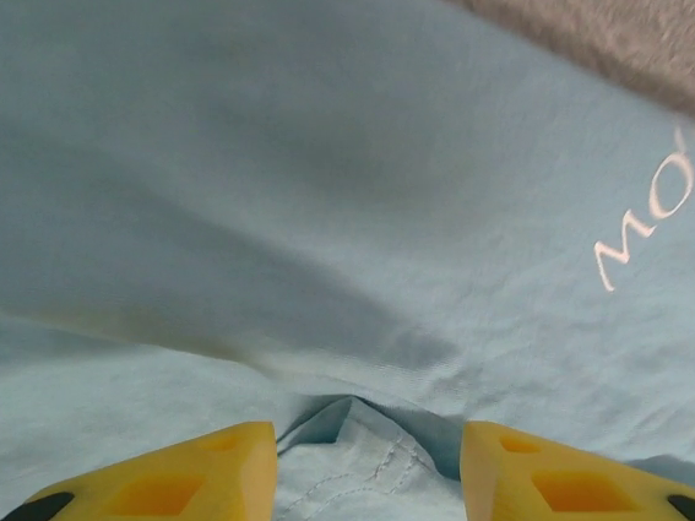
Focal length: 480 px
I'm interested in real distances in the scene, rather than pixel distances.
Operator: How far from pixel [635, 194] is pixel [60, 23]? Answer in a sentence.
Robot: A string stretched from pixel [60, 23] to pixel [635, 194] would measure 5.7 inches.
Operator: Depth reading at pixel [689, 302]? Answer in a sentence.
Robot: From the lens, pixel [689, 302] is about 6.1 inches away.
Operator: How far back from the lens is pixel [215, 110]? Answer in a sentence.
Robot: The distance from the camera to pixel [215, 110] comes out to 4.0 inches.
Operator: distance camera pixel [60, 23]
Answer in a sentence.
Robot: The camera is separated from pixel [60, 23] by 3.6 inches.
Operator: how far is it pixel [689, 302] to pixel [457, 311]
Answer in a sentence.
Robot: Pixel [457, 311] lies at a distance from pixel [689, 302] of about 3.4 inches.
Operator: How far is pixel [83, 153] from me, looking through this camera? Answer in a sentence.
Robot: Pixel [83, 153] is at a depth of 3.9 inches.
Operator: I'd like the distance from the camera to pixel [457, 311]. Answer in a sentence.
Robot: The camera is separated from pixel [457, 311] by 5.3 inches.
